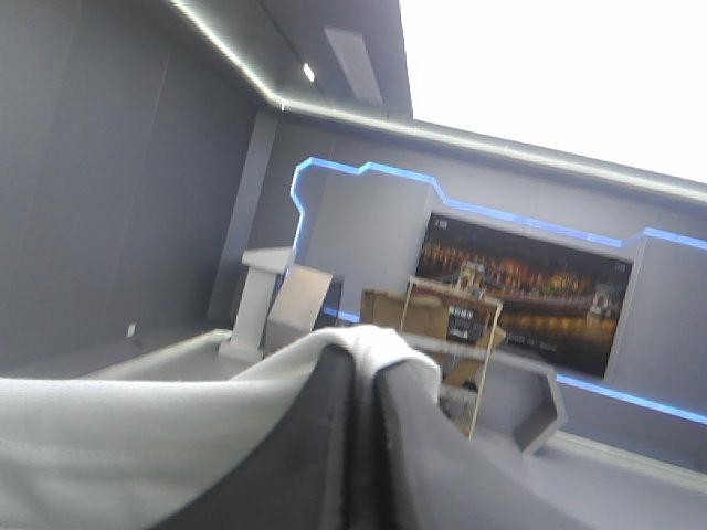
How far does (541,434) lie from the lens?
4616 mm

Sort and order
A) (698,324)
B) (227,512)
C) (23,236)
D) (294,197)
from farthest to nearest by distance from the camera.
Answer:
(294,197)
(698,324)
(23,236)
(227,512)

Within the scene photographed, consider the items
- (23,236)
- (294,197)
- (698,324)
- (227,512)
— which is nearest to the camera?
(227,512)

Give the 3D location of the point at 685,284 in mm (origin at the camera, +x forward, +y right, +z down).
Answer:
(4864, 2941, 397)

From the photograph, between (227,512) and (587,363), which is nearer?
(227,512)

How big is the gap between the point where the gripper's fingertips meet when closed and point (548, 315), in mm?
5392

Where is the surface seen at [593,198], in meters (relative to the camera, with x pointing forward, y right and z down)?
(5.211, 2.292, -0.392)

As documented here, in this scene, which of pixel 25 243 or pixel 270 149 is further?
pixel 270 149

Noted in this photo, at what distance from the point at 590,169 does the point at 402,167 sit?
5.964ft

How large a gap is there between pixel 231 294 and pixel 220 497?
619.7cm

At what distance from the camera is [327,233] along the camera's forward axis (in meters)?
5.931

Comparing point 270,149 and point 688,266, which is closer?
point 688,266

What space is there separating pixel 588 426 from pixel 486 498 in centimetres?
545.3

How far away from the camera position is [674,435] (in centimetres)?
468.1

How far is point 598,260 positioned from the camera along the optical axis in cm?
509.0

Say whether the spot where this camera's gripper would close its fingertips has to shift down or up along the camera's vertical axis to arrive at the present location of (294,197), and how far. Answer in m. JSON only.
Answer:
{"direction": "up", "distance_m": 0.506}

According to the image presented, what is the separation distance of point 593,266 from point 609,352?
0.785 meters

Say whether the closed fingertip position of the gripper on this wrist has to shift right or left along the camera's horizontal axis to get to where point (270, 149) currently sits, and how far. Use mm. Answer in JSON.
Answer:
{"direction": "left", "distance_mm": 941}

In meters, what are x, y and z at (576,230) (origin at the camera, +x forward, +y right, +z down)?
(5.204, 2.123, -0.088)

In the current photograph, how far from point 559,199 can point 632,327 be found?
1.330 meters

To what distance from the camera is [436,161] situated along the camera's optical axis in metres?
5.673

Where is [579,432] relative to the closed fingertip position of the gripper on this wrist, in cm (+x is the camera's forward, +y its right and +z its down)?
(473.4, 200.3, 167.1)

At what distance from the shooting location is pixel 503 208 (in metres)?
5.410

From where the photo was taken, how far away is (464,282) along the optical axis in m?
5.381

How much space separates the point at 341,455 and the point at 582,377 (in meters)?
5.469

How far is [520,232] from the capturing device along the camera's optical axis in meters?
5.327

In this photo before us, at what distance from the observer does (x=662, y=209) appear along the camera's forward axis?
500.6 centimetres
